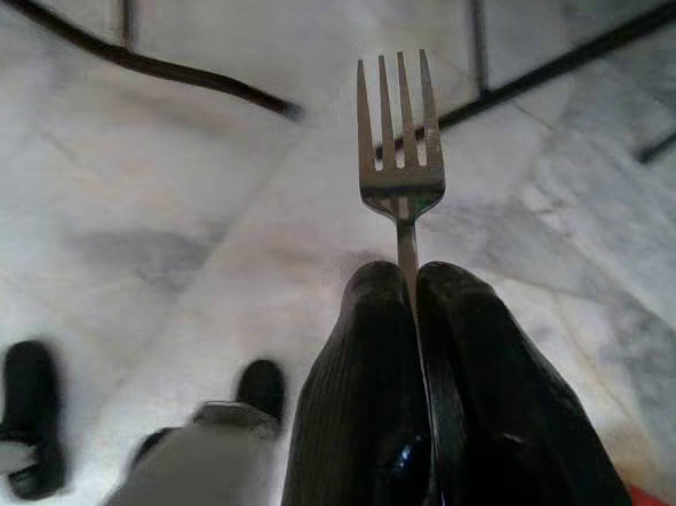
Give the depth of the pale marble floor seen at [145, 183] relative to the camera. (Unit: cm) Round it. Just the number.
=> 64
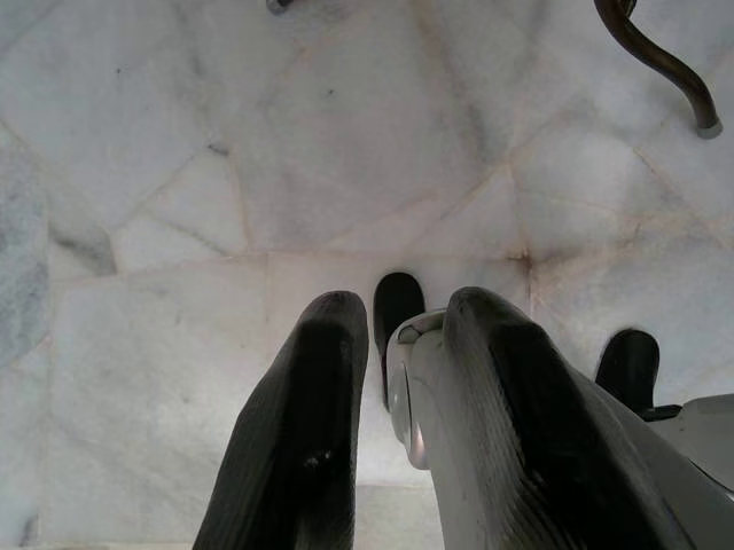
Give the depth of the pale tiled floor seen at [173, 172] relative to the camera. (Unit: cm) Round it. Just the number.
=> 66
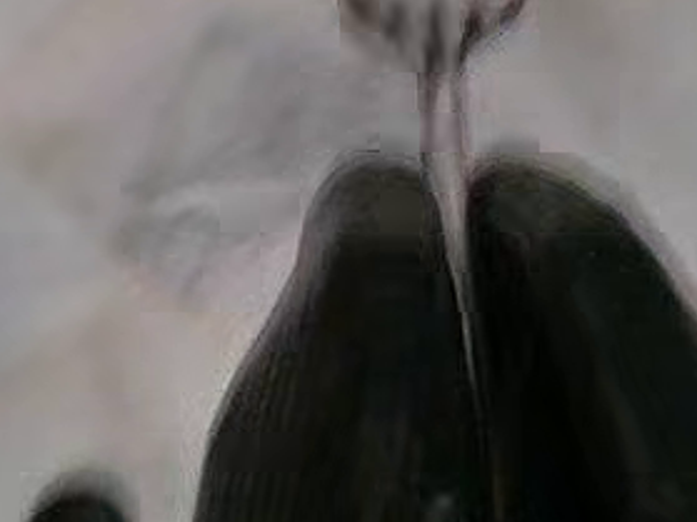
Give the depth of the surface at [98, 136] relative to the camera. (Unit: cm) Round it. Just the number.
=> 67
